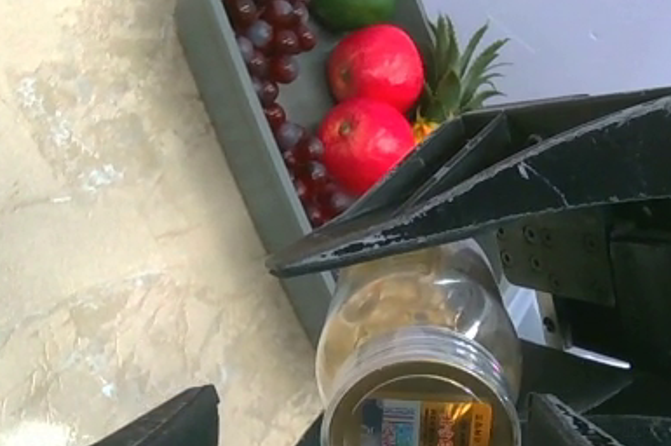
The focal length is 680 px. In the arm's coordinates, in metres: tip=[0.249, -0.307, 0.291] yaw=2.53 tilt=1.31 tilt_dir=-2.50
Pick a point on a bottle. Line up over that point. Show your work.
Bottle: at (417, 368)
Going straight down, the gripper lands at: (369, 399)
Error right in the picture ≈ -0.008 m (measured parallel to the ground, though from here the point appears right of the landing spot)
Error up in the picture ≈ 0.003 m
Picture right, in the arm's axes = (cos(yaw), sin(yaw)) = (cos(2.53), sin(2.53)) = (-0.819, 0.574)
Picture up, in the arm's axes = (-sin(yaw), cos(yaw)) = (-0.574, -0.819)
Move = error right × picture right + error up × picture up = -0.008 × (-0.819, 0.574) + 0.003 × (-0.574, -0.819) = (0.005, -0.007) m
Goal = tip + move = (0.249, -0.307) + (0.005, -0.007) = (0.254, -0.314) m
Length of the move = √(0.005² + (-0.007)²) = 0.009 m
Lined up already (within 0.02 m)? 0.009 < 0.02, so yes
